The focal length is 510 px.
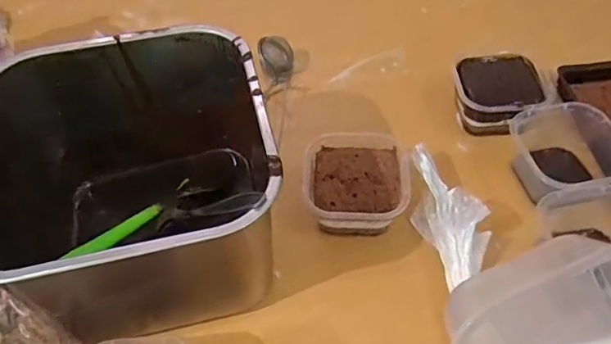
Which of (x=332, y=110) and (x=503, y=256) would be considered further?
(x=332, y=110)

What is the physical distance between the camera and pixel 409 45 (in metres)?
0.537

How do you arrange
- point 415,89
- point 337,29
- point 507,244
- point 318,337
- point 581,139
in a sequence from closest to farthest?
point 318,337 → point 507,244 → point 581,139 → point 415,89 → point 337,29

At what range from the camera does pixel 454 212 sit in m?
0.365

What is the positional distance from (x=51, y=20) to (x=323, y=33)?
312 mm

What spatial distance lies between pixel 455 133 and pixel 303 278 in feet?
0.645

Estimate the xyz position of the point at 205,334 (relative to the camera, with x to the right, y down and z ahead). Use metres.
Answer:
(-0.068, 0.111, 0.351)

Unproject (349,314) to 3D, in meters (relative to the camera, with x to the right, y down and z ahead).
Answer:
(0.031, 0.100, 0.360)

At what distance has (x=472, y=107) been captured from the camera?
0.427m

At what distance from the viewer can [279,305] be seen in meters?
0.368

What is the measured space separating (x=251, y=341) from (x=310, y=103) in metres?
0.230

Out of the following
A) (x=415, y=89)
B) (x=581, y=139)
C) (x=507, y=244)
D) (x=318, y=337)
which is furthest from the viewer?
(x=415, y=89)

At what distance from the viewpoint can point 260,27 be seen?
0.572 metres

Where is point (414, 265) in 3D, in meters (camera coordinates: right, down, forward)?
(0.080, 0.069, 0.376)

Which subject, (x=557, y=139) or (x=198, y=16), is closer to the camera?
(x=557, y=139)

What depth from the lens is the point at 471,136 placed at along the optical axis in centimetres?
45.7

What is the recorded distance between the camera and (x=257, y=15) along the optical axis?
587 millimetres

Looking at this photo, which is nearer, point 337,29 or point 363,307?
point 363,307

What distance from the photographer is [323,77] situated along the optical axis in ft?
1.686

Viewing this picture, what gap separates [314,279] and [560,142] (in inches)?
9.84

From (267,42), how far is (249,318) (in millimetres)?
279

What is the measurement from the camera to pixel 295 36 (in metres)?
0.553

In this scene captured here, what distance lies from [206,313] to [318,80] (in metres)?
0.255
